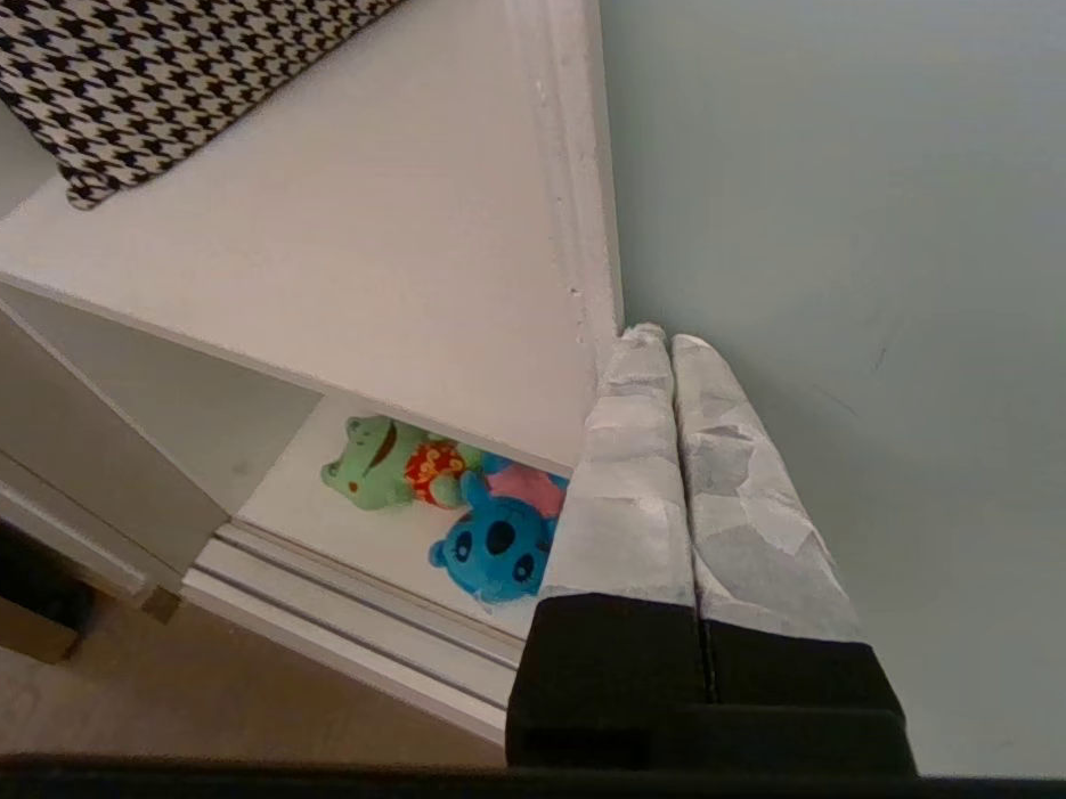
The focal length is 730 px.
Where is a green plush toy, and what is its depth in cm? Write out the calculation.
Position in the image: (398, 466)
Opposite edges: (345, 451), (462, 494)
Size in the image = √((462 − 345)² + (494 − 451)²) = 125 px
True size ≈ 15.4 cm
Depth = focal length × true size ÷ size in the image = 730 × 15.4 ÷ 125 = 89.9 cm
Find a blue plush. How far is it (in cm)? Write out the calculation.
Position in the image: (495, 546)
Opposite edges: (472, 595), (515, 499)
Size in the image = √((515 − 472)² + (595 − 499)²) = 105 px
True size ≈ 11.4 cm
Depth = focal length × true size ÷ size in the image = 730 × 11.4 ÷ 105 = 79.3 cm
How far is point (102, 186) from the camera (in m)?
0.585
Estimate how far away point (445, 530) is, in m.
0.910
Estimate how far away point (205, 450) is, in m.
0.872
